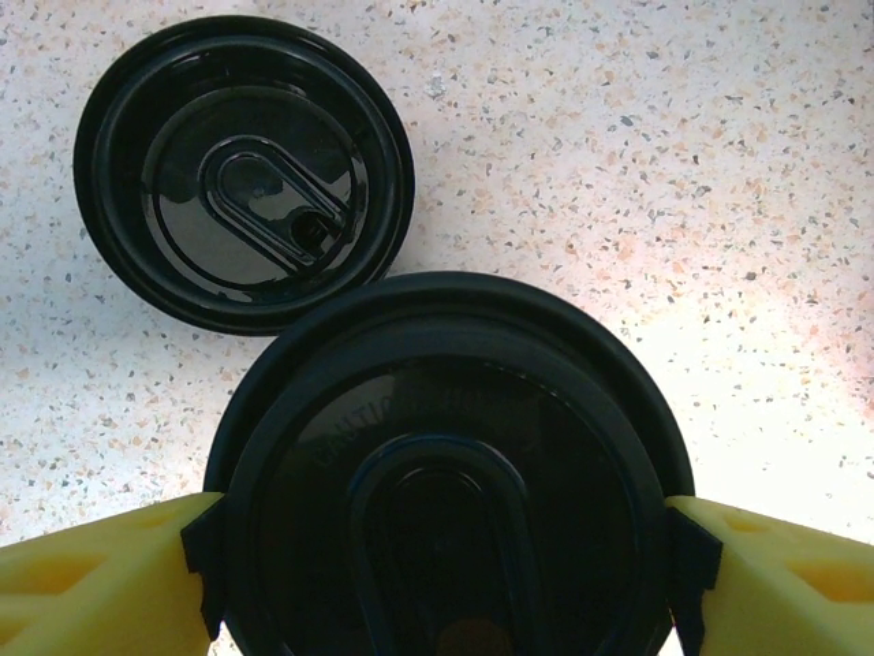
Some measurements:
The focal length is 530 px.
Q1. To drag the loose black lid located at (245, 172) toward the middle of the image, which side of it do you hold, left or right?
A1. right

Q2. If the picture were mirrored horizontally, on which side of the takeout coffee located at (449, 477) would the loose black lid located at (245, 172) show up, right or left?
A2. right

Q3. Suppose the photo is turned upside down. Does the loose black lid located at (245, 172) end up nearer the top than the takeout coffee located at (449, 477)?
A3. no

